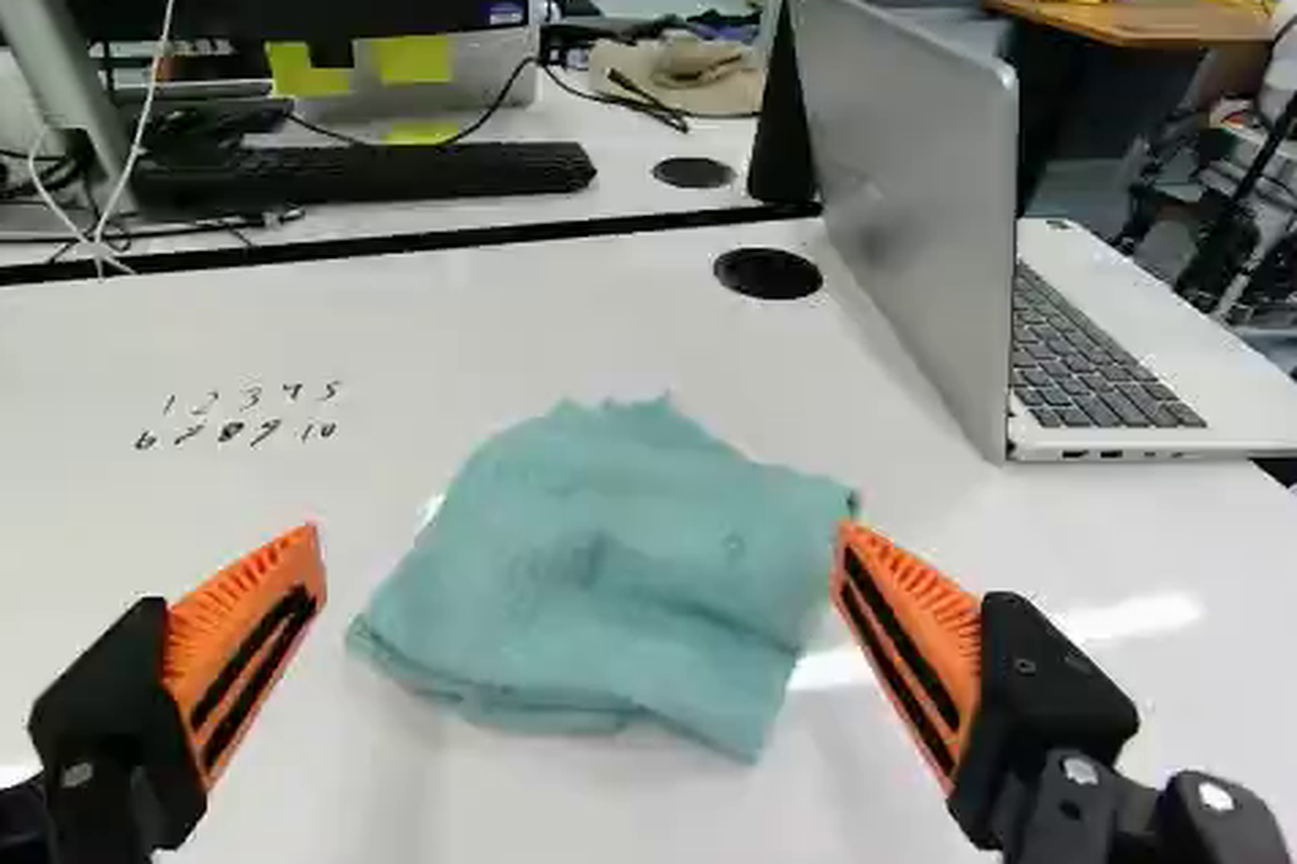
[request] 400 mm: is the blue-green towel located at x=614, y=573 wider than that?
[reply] No
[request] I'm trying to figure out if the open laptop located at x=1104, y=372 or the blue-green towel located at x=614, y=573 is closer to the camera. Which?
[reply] The blue-green towel
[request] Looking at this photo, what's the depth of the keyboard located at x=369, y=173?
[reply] 628 mm
